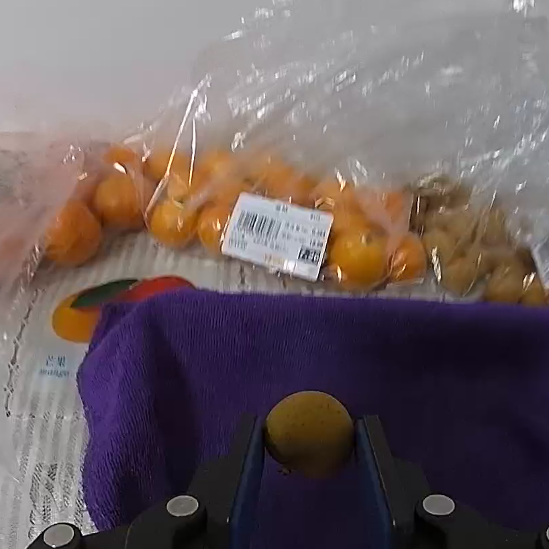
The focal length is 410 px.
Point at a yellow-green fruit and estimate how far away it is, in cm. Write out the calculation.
Position in the image: (309, 427)
Edge pixels: (309, 390), (309, 476)
Span in the image = 476 - 390 = 86 px
Real span ≈ 2.5 cm
Depth = focal length · real span / span in the image = 410 · 2.5 / 86 = 11.9 cm
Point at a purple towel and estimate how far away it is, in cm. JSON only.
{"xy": [525, 415], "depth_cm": 19.4}
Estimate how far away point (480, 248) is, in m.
0.234
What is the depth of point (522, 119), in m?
0.219
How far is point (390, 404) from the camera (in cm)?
18.8
